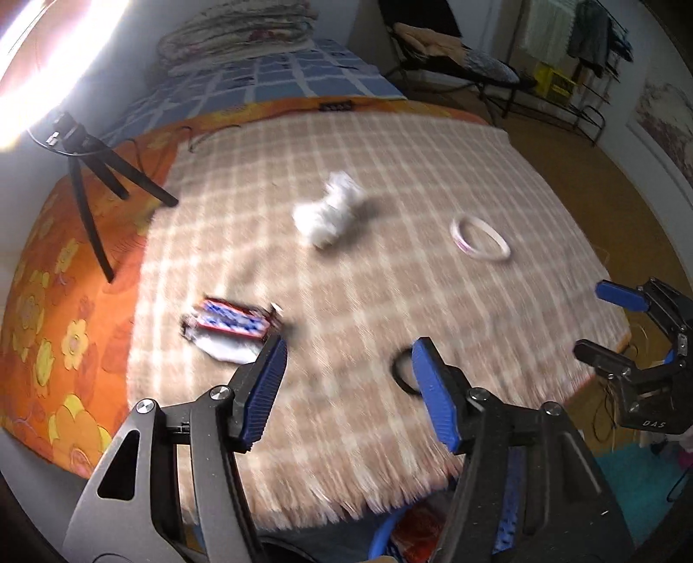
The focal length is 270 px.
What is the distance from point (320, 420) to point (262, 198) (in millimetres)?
246

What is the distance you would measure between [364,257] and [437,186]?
0.164 m

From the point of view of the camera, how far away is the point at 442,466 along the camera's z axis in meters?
0.166

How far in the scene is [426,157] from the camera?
1.227ft

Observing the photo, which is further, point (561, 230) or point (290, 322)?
point (561, 230)

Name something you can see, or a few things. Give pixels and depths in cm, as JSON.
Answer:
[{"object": "checked blanket", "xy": [390, 159], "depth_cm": 35.8}, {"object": "crumpled white tissue", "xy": [328, 210], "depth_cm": 24.4}]

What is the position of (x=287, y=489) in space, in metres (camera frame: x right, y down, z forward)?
(-0.046, 0.164, 0.151)

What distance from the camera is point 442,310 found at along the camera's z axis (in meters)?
0.238

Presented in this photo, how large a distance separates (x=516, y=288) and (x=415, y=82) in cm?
188.2

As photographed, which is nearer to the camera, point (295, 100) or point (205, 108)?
point (295, 100)

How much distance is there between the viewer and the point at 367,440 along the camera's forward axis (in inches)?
6.98

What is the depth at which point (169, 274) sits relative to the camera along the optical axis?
234mm

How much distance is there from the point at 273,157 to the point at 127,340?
297 mm

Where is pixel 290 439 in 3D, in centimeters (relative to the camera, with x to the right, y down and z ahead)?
(-4.4, 12.6, 17.3)

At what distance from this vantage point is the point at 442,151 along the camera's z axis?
0.391 m

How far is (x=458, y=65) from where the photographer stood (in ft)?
2.318

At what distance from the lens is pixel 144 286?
22.5 cm

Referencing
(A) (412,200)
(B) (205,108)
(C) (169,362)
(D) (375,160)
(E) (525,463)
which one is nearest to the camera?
(E) (525,463)
